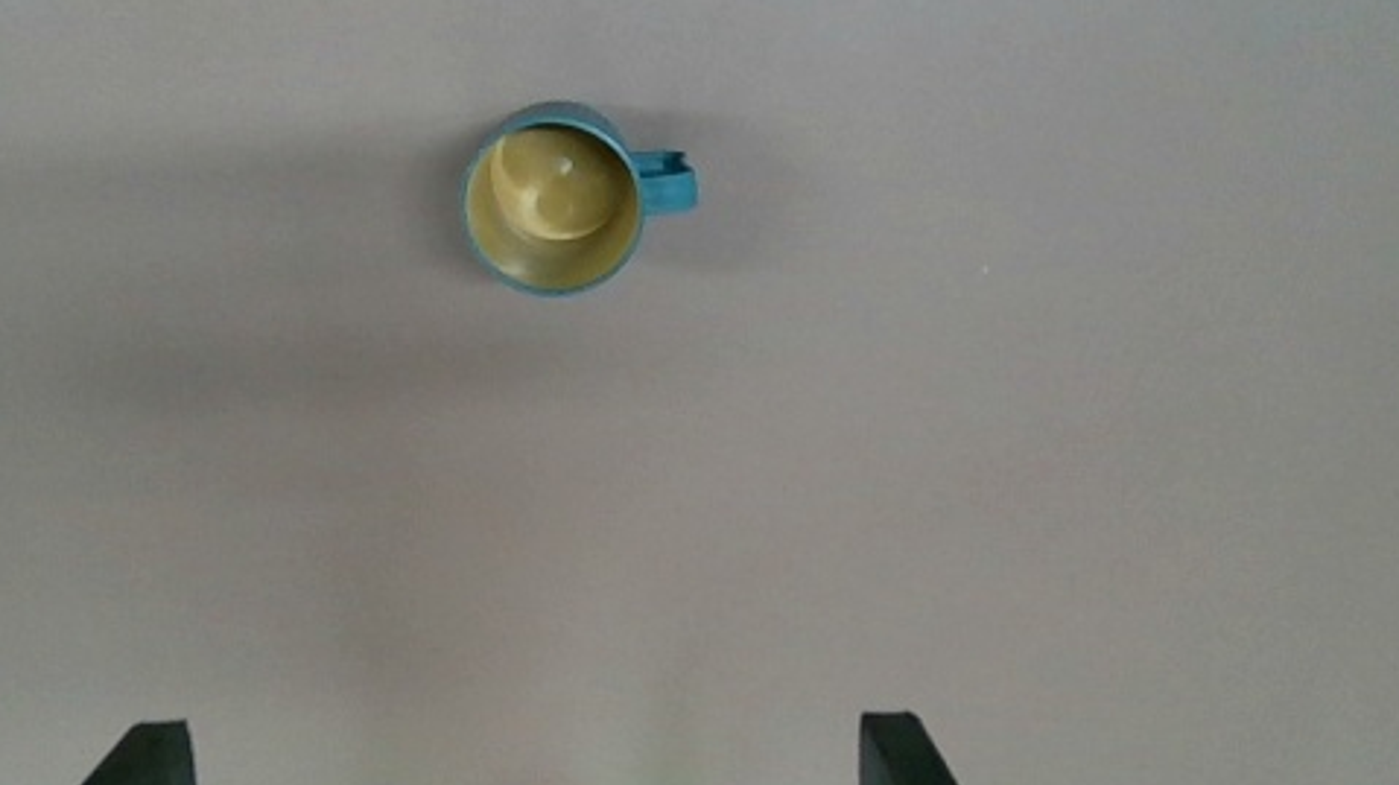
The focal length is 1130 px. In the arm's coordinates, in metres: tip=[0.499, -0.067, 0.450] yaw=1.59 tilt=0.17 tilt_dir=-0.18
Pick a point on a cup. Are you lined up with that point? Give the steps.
Cup: at (559, 196)
Where the gripper would land: (602, 202)
Offset right in the picture ≈ -0.023 m
Offset up in the picture ≈ 0.002 m
Picture right, in the arm's axes = (cos(yaw), sin(yaw)) = (cos(1.59), sin(1.59)) = (-0.019, 1.000)
Picture up, in the arm's axes = (-sin(yaw), cos(yaw)) = (-1.000, -0.019)
Move = offset right × picture right + offset up × picture up = -0.023 × (-0.019, 1.000) + 0.002 × (-1.000, -0.019) = (-0.002, -0.023) m
Target = tip + move = (0.499, -0.067) + (-0.002, -0.023) = (0.497, -0.090) m
Distance to move = √((-0.002)² + (-0.023)²) = 0.023 m
Lined up (within 0.02 m)? 0.023 ≥ 0.02, so no
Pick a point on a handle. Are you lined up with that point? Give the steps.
Handle: at (670, 182)
Where the gripper would land: (602, 202)
Offset right in the picture ≈ 0.032 m
Offset up in the picture ≈ 0.020 m
Picture right, in the arm's axes = (cos(yaw), sin(yaw)) = (cos(1.59), sin(1.59)) = (-0.019, 1.000)
Picture up, in the arm's axes = (-sin(yaw), cos(yaw)) = (-1.000, -0.019)
Move = offset right × picture right + offset up × picture up = 0.032 × (-0.019, 1.000) + 0.020 × (-1.000, -0.019) = (-0.021, 0.032) m
Target = tip + move = (0.499, -0.067) + (-0.021, 0.032) = (0.478, -0.035) m
Distance to move = √((-0.021)² + 0.032²) = 0.038 m
Lined up (within 0.02 m)? 0.038 ≥ 0.02, so no
